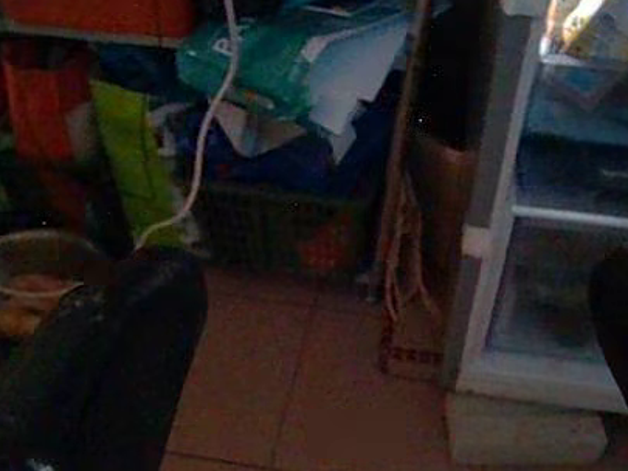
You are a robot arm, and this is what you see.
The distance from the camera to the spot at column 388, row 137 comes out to 850 mm.
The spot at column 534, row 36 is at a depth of 494 mm.
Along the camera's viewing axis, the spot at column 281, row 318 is 995 mm out.
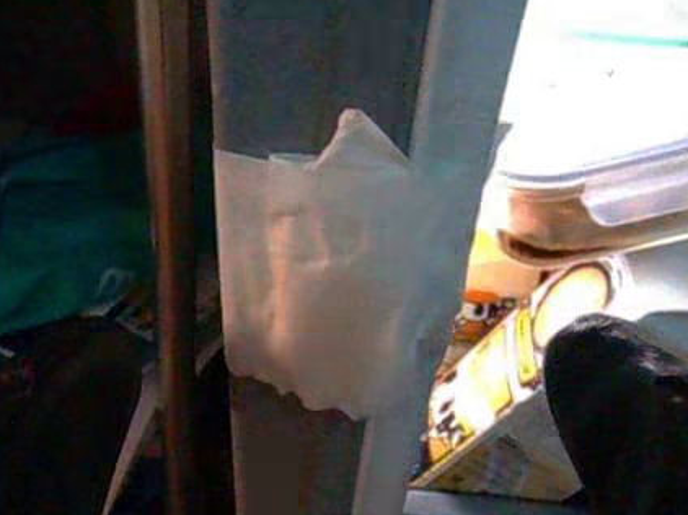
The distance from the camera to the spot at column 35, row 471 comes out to 64 mm.
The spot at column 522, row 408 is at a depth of 324 mm.
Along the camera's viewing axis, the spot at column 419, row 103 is 72 mm out.
